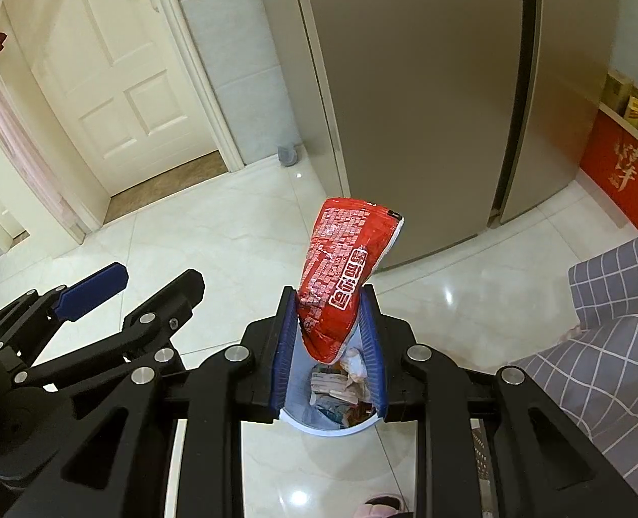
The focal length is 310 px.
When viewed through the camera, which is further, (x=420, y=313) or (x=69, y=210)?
(x=69, y=210)

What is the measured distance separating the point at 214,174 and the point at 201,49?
60.2 cm

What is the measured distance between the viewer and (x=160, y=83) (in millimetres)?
1121

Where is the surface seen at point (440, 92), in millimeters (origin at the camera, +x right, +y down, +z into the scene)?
(218, -292, 470)

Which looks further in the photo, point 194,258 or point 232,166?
point 232,166

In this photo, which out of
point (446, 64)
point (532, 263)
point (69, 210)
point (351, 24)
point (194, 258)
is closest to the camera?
point (351, 24)

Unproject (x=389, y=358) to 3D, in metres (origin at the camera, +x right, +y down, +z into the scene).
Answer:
(0.019, 0.028, 0.081)

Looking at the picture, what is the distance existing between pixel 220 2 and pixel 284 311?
3.806 ft

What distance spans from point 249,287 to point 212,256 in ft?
0.715

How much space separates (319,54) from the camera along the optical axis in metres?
0.389

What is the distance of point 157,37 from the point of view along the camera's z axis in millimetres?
940

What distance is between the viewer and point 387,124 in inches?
19.84

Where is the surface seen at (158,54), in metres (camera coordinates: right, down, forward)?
(-0.715, -0.857, 1.004)

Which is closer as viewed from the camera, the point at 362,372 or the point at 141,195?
the point at 362,372

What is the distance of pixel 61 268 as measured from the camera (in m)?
1.248

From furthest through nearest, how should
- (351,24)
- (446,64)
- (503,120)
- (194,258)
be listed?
(194,258)
(503,120)
(446,64)
(351,24)

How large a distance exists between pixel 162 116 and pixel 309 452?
58.42 inches

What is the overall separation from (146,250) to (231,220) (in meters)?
0.413

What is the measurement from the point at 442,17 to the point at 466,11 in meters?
0.054

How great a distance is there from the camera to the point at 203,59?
930 millimetres

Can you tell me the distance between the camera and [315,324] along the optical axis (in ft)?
0.371

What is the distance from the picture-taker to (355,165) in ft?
1.841

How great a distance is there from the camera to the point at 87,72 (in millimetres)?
948
